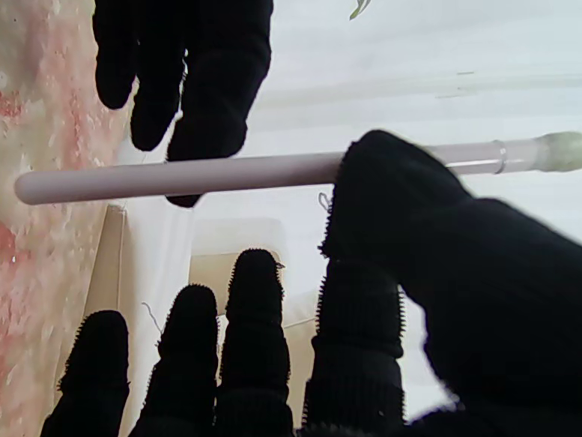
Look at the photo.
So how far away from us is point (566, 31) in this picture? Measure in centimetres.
78.8 centimetres
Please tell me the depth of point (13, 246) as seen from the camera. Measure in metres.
0.351 metres
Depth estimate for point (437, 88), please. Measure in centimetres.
72.5 centimetres
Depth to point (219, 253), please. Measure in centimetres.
54.3 centimetres
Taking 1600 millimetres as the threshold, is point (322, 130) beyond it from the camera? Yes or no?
No
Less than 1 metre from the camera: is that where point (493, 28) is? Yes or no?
Yes
